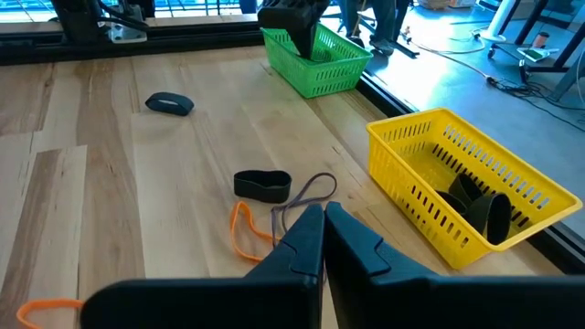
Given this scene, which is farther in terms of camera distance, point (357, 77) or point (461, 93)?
point (461, 93)

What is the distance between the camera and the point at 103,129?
0.335m

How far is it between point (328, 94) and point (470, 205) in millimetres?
247

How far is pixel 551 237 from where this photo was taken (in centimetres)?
25.8

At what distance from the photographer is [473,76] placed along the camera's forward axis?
2592 mm

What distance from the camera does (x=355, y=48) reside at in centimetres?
44.6

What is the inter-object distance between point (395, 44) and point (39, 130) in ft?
10.119

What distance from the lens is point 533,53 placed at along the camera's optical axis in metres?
2.675

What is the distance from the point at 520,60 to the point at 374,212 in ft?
10.518

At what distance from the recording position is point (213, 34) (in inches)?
21.03

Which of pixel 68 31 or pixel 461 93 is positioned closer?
pixel 68 31

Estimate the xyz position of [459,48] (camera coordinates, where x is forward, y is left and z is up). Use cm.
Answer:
(305.5, -166.9, 119.6)

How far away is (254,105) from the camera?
1.316 ft

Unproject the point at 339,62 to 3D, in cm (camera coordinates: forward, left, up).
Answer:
(39.7, -5.6, 13.6)

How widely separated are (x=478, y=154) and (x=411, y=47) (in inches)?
118.62

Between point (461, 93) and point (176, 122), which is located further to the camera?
point (461, 93)

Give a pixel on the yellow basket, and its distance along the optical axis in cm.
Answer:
(457, 183), 29.4 cm

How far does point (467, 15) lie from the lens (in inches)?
150.48
